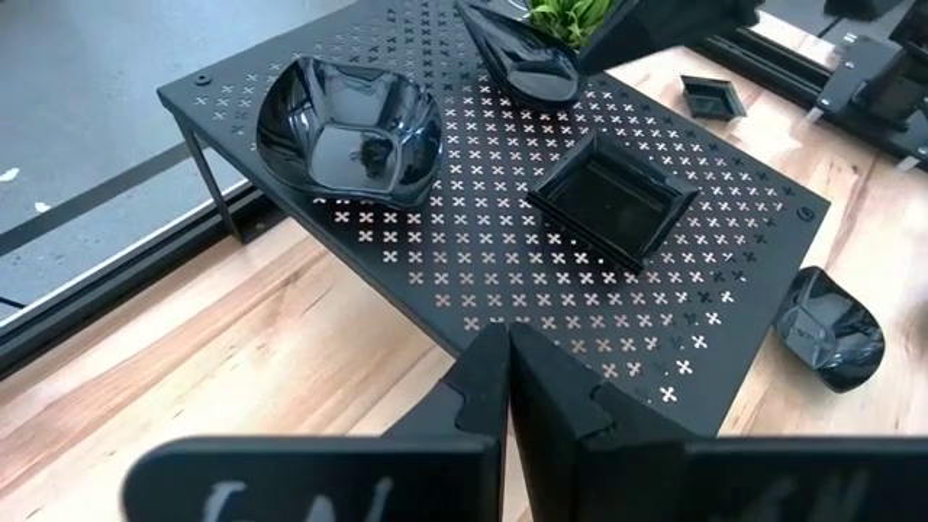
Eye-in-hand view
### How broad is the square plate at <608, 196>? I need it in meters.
My estimate is 0.062 meters.

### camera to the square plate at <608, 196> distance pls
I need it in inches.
Maybe 9.2 inches.

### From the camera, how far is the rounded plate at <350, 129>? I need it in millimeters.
Somewhere near 244 millimeters.

